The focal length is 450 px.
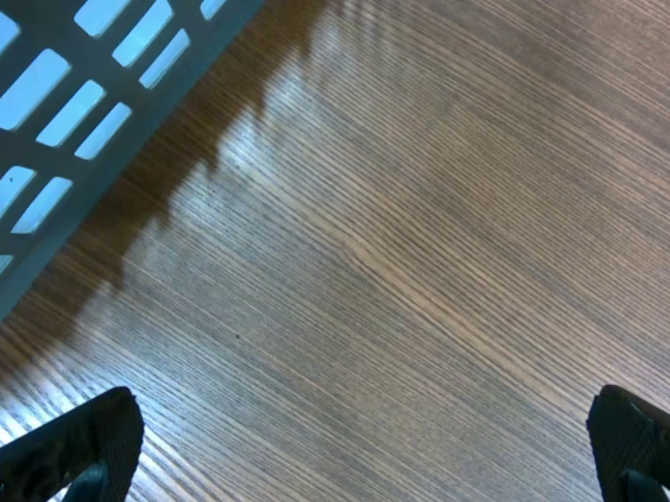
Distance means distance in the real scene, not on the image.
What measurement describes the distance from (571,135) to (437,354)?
0.13 meters

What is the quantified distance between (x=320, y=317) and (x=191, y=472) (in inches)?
3.78

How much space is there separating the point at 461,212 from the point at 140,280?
0.532 feet

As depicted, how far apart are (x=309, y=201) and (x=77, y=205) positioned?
0.10 metres

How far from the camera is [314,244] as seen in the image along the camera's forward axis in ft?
0.74

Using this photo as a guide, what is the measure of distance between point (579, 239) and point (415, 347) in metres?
0.10

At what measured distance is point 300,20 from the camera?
235 millimetres

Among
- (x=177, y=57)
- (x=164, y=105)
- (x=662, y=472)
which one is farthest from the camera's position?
(x=164, y=105)

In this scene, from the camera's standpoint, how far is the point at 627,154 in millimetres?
218

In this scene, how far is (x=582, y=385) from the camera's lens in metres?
0.21

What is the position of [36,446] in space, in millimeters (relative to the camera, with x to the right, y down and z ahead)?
(-45, 30, 71)

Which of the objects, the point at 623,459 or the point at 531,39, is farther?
the point at 531,39

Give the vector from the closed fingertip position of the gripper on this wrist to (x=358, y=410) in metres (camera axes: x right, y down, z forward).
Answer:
(0.005, 0.043, 0.123)

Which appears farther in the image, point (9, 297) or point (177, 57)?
point (9, 297)

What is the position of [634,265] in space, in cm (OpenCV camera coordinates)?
(14.9, 0.7, 21.3)

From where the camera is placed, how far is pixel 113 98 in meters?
0.17

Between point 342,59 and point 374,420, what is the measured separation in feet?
0.59

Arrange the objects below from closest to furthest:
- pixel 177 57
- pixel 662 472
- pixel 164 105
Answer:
1. pixel 662 472
2. pixel 177 57
3. pixel 164 105

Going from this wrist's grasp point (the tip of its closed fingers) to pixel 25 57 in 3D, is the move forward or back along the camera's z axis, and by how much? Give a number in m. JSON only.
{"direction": "forward", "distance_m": 0.031}

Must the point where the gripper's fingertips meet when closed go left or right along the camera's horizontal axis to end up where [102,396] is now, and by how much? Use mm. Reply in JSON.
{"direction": "left", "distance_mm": 50}

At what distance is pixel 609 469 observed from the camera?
8.4 cm

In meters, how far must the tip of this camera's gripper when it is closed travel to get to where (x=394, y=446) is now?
0.14

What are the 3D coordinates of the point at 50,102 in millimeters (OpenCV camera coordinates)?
(-87, -45, 145)

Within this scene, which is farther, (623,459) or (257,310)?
(257,310)

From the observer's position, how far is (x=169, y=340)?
0.23m

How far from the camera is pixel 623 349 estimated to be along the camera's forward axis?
0.691 feet

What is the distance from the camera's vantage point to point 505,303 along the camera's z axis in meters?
0.22
